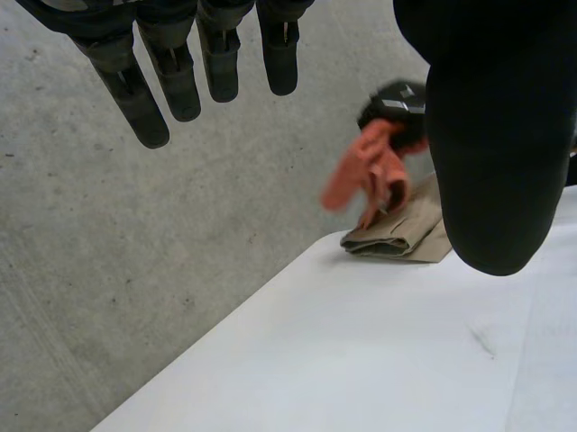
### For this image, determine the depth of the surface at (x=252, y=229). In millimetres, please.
828

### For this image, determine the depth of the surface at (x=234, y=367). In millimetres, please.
519

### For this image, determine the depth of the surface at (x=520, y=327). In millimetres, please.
351

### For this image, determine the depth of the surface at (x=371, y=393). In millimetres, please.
354

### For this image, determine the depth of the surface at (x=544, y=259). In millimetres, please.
438

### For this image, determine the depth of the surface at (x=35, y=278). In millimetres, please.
525

